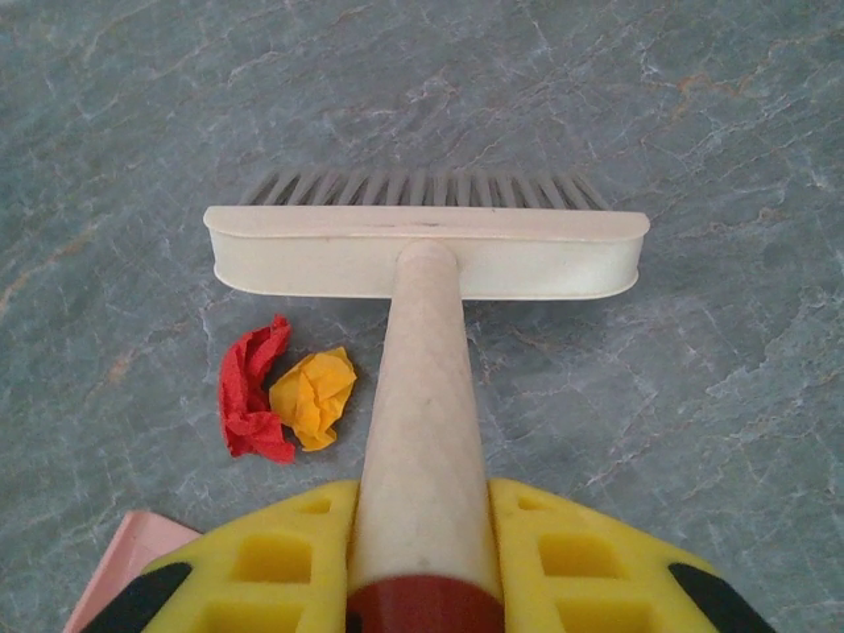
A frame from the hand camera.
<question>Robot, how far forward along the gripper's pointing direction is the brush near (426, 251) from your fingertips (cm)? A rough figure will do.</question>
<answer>roughly 8 cm</answer>
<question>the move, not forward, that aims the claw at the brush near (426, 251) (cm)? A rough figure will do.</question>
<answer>0 cm left, 2 cm up</answer>
